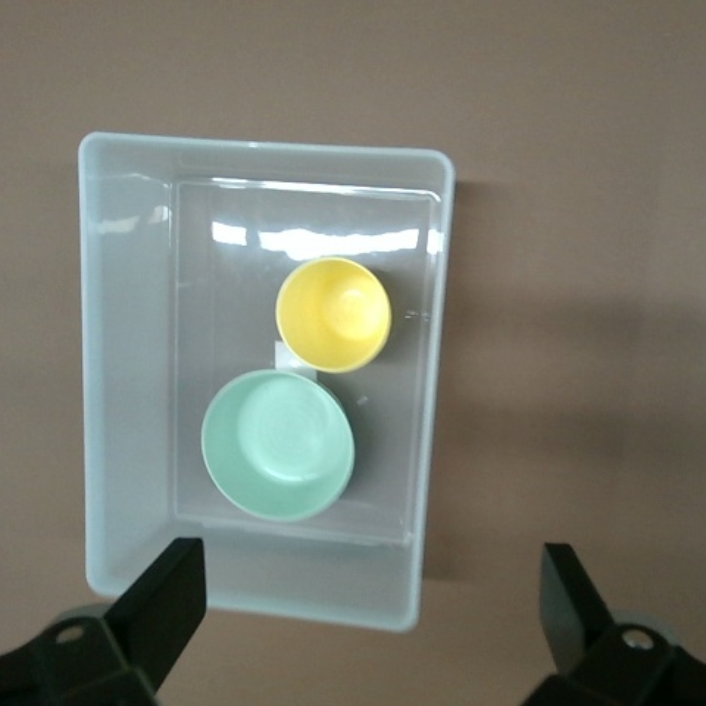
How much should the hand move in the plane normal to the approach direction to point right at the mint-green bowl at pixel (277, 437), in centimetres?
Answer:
10.4 centimetres to the left, 3.3 centimetres down.
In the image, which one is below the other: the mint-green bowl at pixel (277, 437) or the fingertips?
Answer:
The fingertips.
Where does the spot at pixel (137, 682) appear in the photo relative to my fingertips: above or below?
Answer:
Below.
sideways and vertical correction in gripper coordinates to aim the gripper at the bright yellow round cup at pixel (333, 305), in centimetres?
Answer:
5.3 centimetres to the left, 7.9 centimetres up.
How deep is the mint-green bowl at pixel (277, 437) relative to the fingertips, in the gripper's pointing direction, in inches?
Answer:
12.6 inches.
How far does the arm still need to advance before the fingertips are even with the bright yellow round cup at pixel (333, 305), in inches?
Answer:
12.0 inches.
